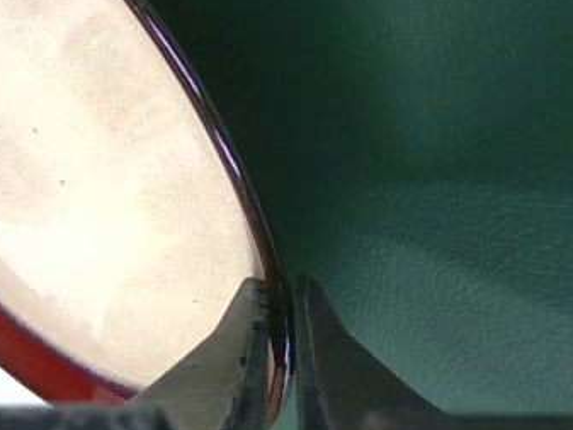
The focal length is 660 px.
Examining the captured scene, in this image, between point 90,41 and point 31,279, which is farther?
point 31,279

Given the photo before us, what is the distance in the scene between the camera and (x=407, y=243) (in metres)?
0.16

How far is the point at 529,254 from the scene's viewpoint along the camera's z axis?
13.9cm

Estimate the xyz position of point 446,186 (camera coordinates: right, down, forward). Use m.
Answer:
(0.035, -0.006, 0.145)

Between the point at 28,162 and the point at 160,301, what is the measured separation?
55mm

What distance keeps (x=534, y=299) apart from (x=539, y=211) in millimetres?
21

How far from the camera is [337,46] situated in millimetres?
147

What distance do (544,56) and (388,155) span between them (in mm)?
42

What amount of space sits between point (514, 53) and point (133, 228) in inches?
4.11

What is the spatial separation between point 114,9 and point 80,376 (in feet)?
0.49

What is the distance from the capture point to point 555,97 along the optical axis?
12.3 centimetres

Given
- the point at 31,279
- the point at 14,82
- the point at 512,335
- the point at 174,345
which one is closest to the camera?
the point at 512,335

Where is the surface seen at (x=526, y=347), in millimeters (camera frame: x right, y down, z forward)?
(54, 30, 149)

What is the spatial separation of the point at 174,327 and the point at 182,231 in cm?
3.9

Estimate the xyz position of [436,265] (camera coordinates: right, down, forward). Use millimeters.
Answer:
(35, 12, 156)

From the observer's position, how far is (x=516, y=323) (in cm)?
14.8

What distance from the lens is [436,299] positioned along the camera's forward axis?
0.522 feet

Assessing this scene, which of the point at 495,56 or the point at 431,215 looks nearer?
the point at 495,56

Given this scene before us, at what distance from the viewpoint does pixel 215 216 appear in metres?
0.15

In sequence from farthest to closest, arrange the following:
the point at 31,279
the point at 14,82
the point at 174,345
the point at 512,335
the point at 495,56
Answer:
the point at 31,279 > the point at 174,345 > the point at 14,82 > the point at 512,335 > the point at 495,56

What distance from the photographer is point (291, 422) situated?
210mm

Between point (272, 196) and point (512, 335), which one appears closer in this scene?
point (512, 335)

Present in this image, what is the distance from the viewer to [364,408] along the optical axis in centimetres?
7.7
